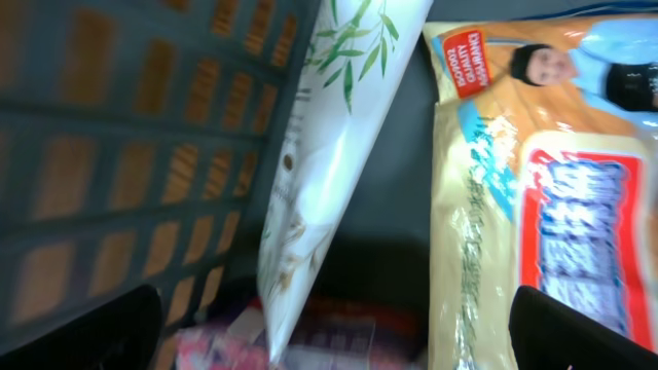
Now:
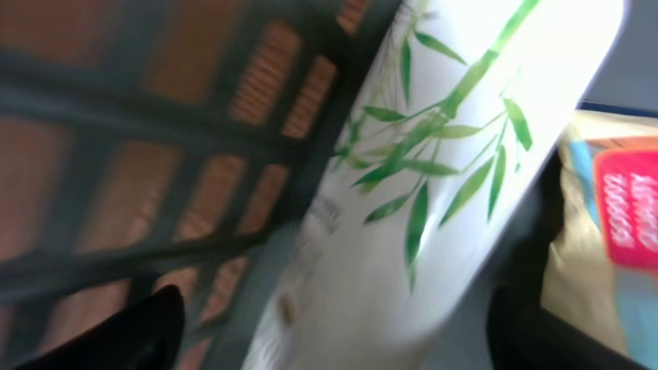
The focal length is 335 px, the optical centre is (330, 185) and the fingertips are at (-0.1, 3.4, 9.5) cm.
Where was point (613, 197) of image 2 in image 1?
[453, 61]
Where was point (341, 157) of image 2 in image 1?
[308, 65]
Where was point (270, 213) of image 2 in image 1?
[269, 119]
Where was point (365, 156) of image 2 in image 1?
[319, 57]
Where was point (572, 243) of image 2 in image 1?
[442, 95]
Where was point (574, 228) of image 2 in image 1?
[442, 86]
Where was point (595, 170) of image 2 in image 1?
[443, 49]
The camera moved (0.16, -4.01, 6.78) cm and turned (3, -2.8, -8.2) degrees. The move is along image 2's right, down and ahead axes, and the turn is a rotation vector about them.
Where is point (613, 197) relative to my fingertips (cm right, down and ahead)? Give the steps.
Same point in image 1: (453, 61)
Lens distortion: small
Without the rotation = (453, 61) rotated by (-3, 2.8, 8.2) degrees = (485, 98)
Shift in x = 485 - 613 = -128 px
Pixels from centre = 485 - 330 = 155 px
Depth = (focal length * move right - pixels from centre * move ahead) / shift = (335 * 0.16 - 155 * 6.78) / (-128) = (53.6 - 1050.9) / (-128) = -997.3 / (-128) = 7.8 cm
Right of the camera = (x - centre x) * depth / focal length = (613 - 330) * 7.8 / 335 = 6.6 cm
Down from the camera = (y - centre y) * depth / focal length = (197 - 185) * 7.8 / 335 = 0.3 cm
Offset = (right, down, depth) - fingertips = (6.6, 0.3, 7.8) - (-0.1, 3.4, 9.5) = (6.7, -3.1, -1.7) cm
Between the fingers? no
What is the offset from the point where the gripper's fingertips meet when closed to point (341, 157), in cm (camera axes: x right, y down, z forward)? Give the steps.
Same point in image 1: (308, 65)
Lens distortion: small
Without the rotation = (308, 65) rotated by (-3, 2.8, 8.2) degrees = (340, 84)
Shift in y = 84 - 157 = -73 px
Pixels from centre = 84 - 185 = -101 px
Depth = (focal length * move down - pixels from centre * move ahead) / shift = (335 * (-4.01) - (-101) * 6.78) / (-73) = (-1343.35 - (-684.78)) / (-73) = -658.57 / (-73) = 9.0 cm
Right of the camera = (x - centre x) * depth / focal length = (341 - 330) * 9.0 / 335 = 0.3 cm
Down from the camera = (y - centre y) * depth / focal length = (157 - 185) * 9.0 / 335 = -0.8 cm
Offset = (right, down, depth) - fingertips = (0.3, -0.8, 9.0) - (-0.1, 3.4, 9.5) = (0.4, -4.2, -0.5) cm
Between the fingers? no
